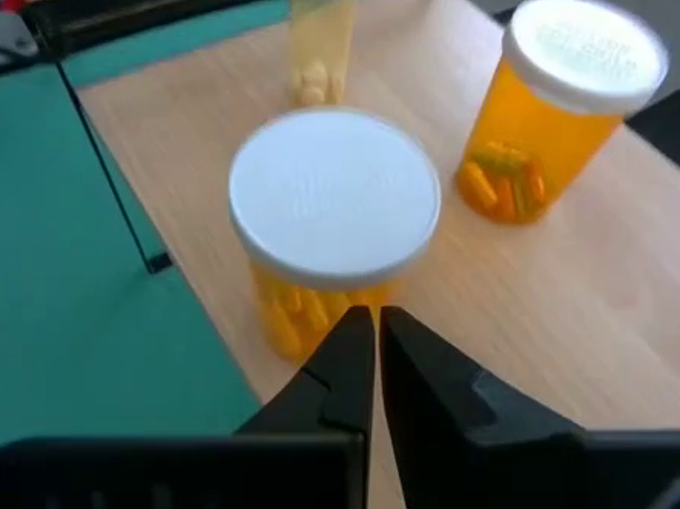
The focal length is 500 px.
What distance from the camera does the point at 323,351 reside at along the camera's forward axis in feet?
0.266

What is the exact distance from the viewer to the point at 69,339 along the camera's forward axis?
29.7 cm

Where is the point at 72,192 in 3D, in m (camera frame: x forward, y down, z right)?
(0.350, -0.044, -0.189)

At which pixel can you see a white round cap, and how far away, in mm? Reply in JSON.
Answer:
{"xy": [329, 223], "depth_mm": 100}

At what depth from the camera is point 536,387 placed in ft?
0.507

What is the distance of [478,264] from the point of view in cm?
17.6

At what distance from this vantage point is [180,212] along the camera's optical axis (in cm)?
17.6

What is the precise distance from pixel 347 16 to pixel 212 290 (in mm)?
105

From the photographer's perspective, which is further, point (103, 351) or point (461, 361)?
point (103, 351)

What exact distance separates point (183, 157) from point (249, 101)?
3.9 centimetres

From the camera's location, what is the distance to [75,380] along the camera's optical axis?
28.5 centimetres

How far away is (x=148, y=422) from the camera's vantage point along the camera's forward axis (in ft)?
0.913

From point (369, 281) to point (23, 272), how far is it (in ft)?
0.988

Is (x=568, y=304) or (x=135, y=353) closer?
(x=568, y=304)

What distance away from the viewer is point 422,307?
165 mm

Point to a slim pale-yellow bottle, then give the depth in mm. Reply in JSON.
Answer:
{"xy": [321, 39], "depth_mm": 179}

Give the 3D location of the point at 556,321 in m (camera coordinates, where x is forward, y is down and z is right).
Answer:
(0.167, 0.022, 0.073)

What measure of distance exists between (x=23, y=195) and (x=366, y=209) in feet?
1.091

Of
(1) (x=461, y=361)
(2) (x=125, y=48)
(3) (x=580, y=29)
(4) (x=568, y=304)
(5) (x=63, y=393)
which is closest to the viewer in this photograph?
(1) (x=461, y=361)
